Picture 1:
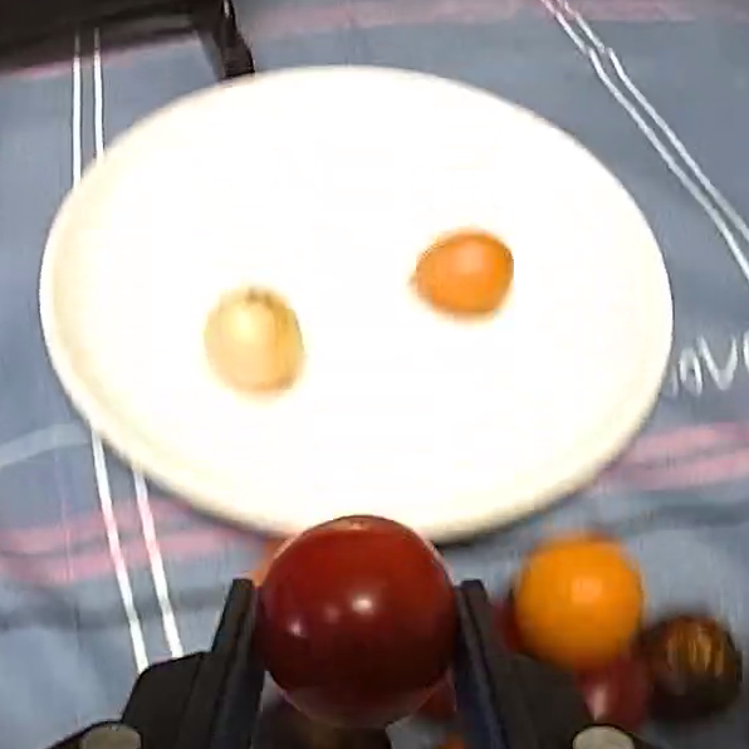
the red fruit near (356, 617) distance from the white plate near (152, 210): 27.2 centimeters.
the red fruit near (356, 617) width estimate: 2.9 centimeters.
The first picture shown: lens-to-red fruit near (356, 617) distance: 10.5 centimeters.
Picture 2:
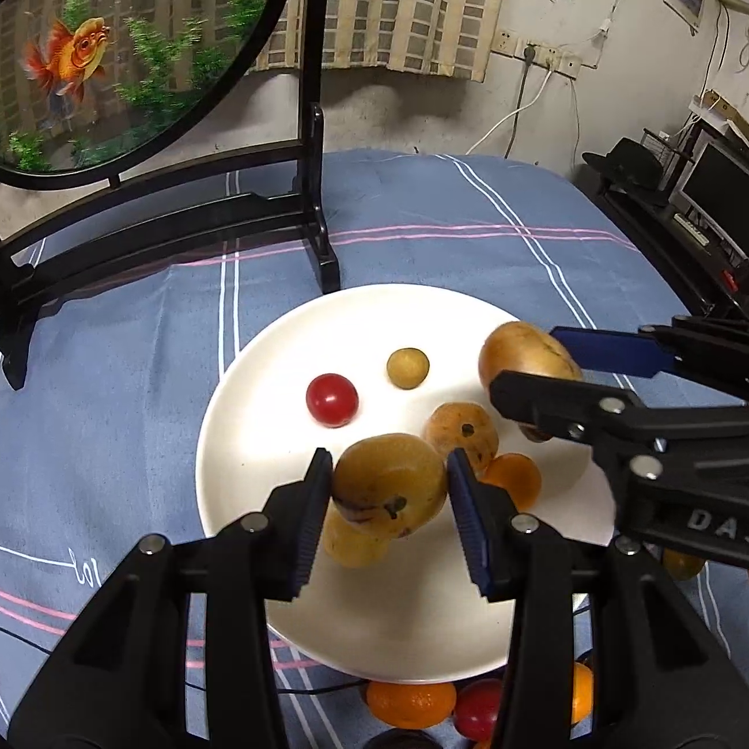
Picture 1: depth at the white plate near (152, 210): 33.3 centimeters.
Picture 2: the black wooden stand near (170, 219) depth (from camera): 25.2 centimeters.
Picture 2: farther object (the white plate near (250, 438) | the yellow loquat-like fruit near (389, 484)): The white plate.
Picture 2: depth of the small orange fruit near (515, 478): 18.0 centimeters.
